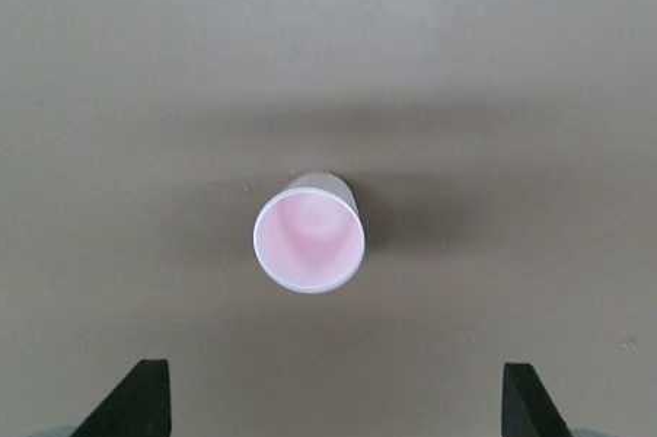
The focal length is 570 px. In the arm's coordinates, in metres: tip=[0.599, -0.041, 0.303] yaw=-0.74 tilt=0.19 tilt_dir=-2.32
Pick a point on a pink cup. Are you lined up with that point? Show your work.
Pink cup: pixel (309, 242)
Going straight down, the gripper lands at: (360, 137)
Gap right in the image: about -0.045 m
Gap up in the image: about -0.083 m
Image right, in the arm's axes = (cos(yaw), sin(yaw)) = (cos(-0.74), sin(-0.74)) = (0.738, -0.674)
Image up, in the arm's axes = (-sin(yaw), cos(yaw)) = (0.674, 0.738)
Move = gap right * image right + gap up * image up = -0.045 * (0.738, -0.674) + (-0.083) * (0.674, 0.738) = (-0.089, -0.031) m
Target = tip + move = (0.599, -0.041) + (-0.089, -0.031) = (0.510, -0.072) m
Length of the move = sqrt((-0.089)^2 + (-0.031)^2) = 0.094 m
Lined up (within 0.02 m)? 0.094 >= 0.02, so no
